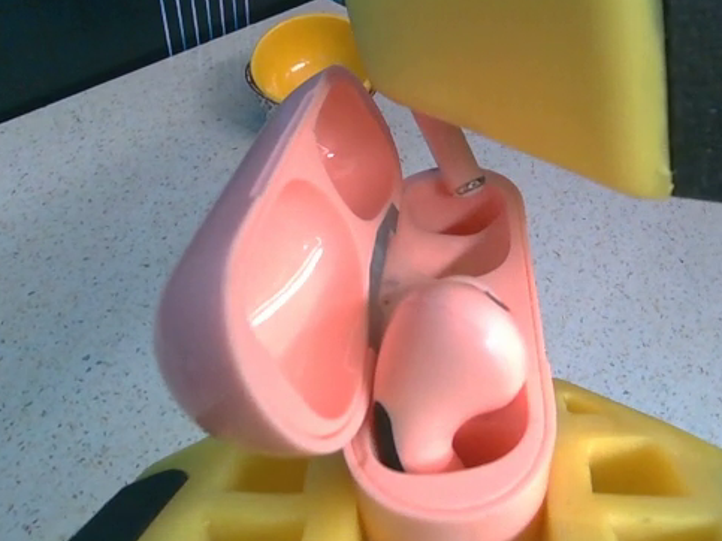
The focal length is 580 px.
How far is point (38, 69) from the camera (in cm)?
51.6
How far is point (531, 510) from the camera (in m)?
0.061
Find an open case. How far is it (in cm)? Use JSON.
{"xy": [268, 304], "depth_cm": 5.7}
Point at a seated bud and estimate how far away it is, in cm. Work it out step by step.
Pixel: (440, 363)
Opposite edges: (392, 433), (495, 304)
Span in pixels = √((495 - 392)² + (433 - 304)²) = 165 px
Real span ≈ 1.8 cm
Distance = focal length × real span / span in pixels = 580 × 1.8 / 165 = 6.3 cm
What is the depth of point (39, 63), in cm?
51.5
